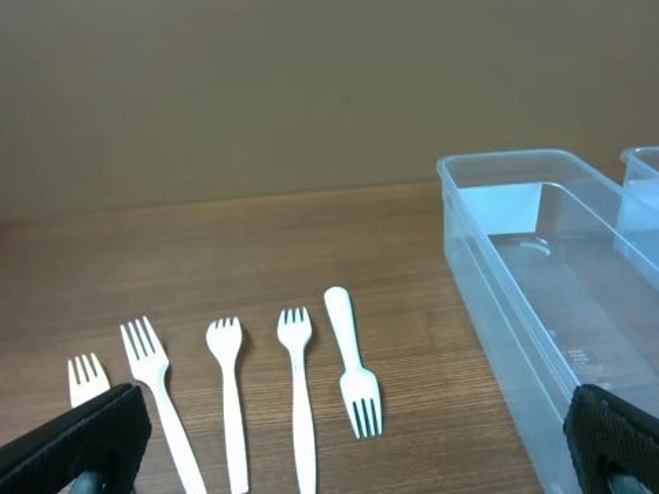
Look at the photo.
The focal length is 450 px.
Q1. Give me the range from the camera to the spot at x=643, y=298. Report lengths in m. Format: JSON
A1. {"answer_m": 0.361}

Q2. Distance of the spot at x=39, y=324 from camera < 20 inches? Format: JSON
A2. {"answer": true}

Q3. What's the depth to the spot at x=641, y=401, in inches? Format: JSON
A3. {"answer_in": 11.2}

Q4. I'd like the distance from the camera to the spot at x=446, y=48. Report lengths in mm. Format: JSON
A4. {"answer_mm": 538}

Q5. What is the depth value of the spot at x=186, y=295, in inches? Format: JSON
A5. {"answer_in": 17.4}

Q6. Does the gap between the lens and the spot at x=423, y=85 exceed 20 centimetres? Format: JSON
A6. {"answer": true}

